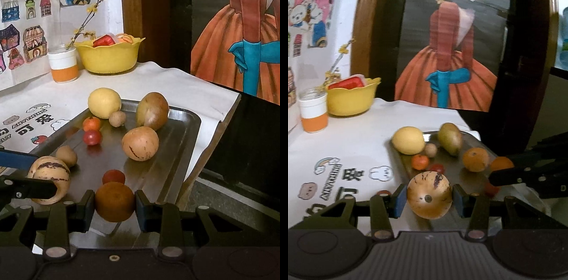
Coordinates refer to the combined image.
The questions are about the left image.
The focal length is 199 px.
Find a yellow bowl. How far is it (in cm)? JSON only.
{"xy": [109, 54], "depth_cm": 49.5}
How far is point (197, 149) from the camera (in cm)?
26.6
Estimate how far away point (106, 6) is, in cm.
59.9
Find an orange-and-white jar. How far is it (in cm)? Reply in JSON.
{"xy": [62, 66], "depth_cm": 51.0}
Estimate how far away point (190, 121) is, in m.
0.317
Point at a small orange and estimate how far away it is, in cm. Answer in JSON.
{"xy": [114, 202], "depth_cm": 13.1}
